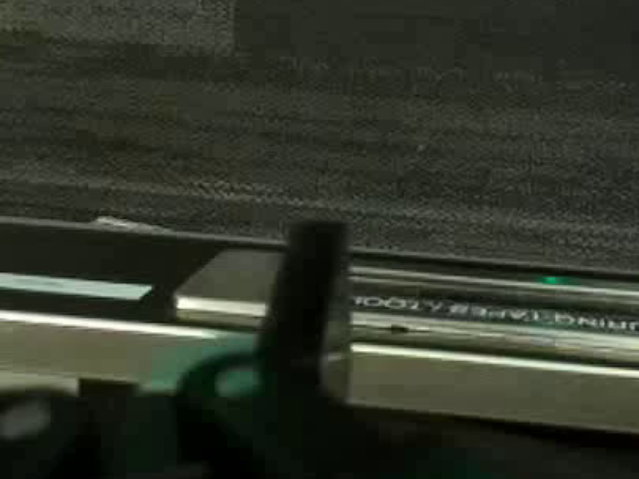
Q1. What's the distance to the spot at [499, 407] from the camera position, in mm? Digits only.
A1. 318

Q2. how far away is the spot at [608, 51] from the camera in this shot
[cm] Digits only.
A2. 126.6

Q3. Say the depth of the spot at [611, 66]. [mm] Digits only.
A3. 1269

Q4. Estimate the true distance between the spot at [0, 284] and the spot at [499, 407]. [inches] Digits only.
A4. 6.2

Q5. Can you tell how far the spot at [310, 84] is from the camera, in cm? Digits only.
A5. 137.2

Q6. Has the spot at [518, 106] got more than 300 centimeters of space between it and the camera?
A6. No

